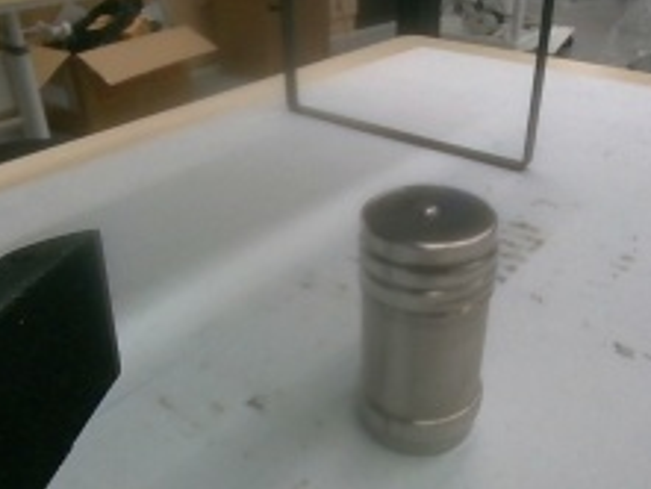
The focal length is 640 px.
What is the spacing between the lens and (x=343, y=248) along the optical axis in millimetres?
322

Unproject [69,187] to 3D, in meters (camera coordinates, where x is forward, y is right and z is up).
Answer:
(0.390, -0.153, 0.035)

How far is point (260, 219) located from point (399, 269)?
0.607 ft

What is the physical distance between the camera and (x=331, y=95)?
0.534 metres

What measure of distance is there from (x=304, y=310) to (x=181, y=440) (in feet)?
0.267

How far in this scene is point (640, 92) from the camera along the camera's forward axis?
21.12 inches

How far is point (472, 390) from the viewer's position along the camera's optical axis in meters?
0.203

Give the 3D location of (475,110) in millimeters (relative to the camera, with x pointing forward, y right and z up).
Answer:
(502, 120, 107)

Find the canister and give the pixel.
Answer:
[425, 322]

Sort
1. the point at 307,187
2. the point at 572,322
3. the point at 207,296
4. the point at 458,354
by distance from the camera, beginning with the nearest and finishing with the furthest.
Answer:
1. the point at 458,354
2. the point at 572,322
3. the point at 207,296
4. the point at 307,187

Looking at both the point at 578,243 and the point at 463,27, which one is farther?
the point at 463,27

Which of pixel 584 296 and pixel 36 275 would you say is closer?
pixel 36 275

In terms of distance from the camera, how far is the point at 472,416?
0.208 meters

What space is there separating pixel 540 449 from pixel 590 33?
3.605m

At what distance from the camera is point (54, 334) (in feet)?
0.262

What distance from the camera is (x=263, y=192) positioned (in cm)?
37.9

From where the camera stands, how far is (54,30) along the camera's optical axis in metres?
2.201

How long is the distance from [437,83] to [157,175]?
10.83 inches
